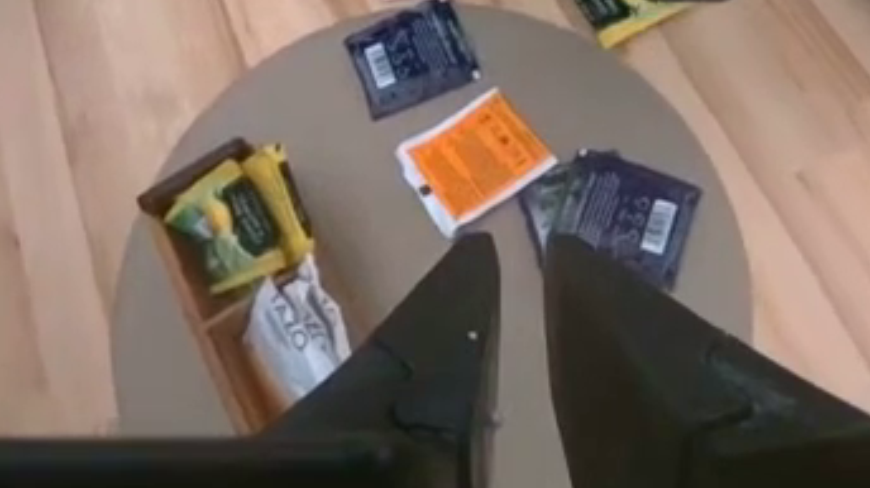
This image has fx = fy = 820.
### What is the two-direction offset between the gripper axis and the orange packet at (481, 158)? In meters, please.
The alignment correction needed for the orange packet at (481, 158) in the tool frame is 0.009 meters to the right and 0.137 meters down.

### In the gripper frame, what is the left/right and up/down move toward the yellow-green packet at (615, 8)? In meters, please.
You'd move 0.096 meters to the right and 0.057 meters down.

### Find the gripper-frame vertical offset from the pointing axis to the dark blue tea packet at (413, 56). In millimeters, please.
Go 88 millimeters down.

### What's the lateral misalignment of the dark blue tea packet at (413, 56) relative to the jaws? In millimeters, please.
Something like 34 millimeters to the left.

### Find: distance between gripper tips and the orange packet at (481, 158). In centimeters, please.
My estimate: 39.2 centimeters.

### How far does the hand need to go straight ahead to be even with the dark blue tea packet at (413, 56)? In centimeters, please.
Roughly 42.1 centimeters ahead of the tips.

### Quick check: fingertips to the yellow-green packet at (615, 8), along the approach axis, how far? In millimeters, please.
424 millimeters along the approach axis.

